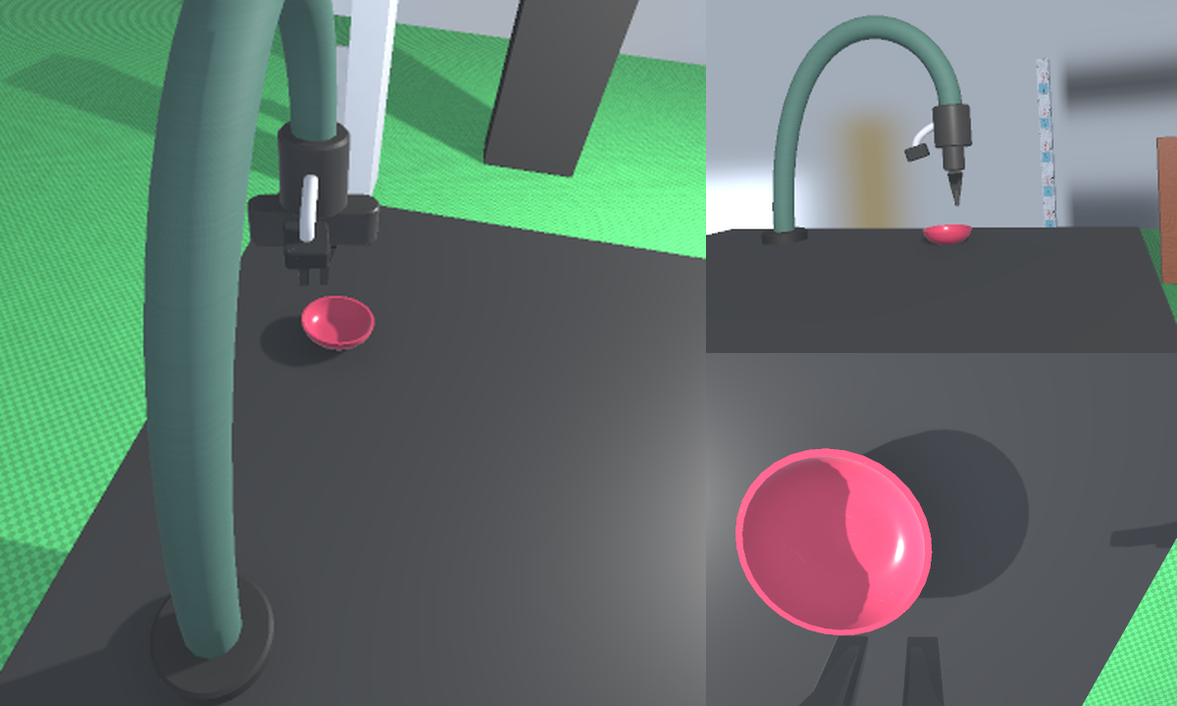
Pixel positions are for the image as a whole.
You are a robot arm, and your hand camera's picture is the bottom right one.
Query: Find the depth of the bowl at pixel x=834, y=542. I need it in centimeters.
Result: 14.9 cm
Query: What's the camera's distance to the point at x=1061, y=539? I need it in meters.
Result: 0.158 m
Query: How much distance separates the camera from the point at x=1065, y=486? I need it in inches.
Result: 5.9 in
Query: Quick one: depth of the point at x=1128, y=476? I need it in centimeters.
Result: 15.1 cm
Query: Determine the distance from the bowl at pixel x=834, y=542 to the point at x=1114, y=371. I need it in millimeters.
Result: 153 mm
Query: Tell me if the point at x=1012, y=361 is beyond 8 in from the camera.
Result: No
